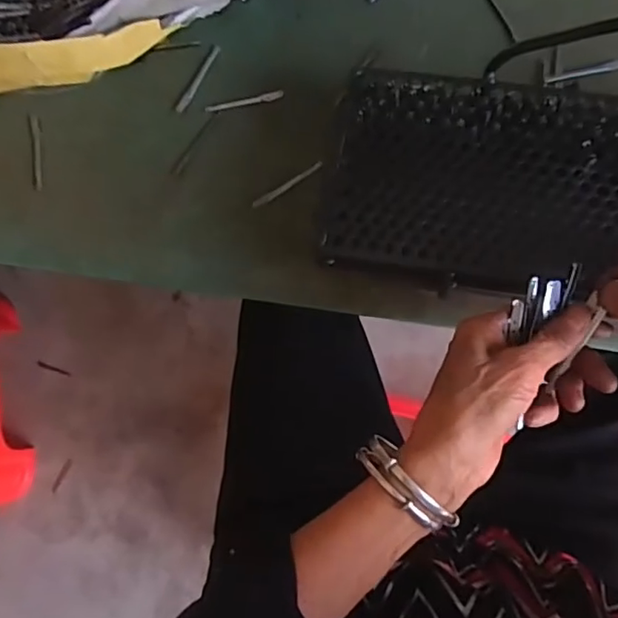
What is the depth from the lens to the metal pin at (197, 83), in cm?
49.0
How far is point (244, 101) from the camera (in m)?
0.48
